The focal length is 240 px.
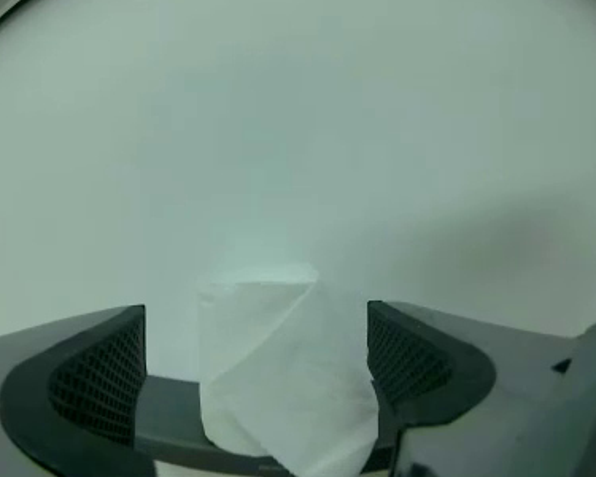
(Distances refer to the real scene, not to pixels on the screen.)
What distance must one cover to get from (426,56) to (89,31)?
72.1cm

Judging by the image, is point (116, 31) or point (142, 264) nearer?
point (142, 264)

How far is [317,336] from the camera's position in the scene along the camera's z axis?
221 mm

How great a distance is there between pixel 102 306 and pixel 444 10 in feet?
2.293

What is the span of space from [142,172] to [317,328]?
0.261m

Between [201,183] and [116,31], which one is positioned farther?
[116,31]

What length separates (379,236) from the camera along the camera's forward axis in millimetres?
233

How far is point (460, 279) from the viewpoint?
22.7 cm

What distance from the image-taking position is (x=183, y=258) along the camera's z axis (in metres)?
0.231

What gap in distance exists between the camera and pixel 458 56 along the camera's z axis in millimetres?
268

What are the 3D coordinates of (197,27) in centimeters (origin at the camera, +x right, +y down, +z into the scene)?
(-16.2, -35.3, 28.5)

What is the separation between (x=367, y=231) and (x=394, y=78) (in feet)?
0.668

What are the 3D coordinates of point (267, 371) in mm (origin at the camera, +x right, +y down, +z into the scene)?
(-25, 125, 216)

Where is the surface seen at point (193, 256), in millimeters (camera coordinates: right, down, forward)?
(-106, 21, 231)

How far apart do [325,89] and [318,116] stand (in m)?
0.043

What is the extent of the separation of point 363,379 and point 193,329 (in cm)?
16.7

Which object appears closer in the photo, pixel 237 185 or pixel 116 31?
pixel 237 185

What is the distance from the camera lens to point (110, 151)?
0.818 feet

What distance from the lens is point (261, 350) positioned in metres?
0.219

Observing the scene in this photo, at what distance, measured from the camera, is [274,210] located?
9.33 inches

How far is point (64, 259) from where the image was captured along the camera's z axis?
0.230m
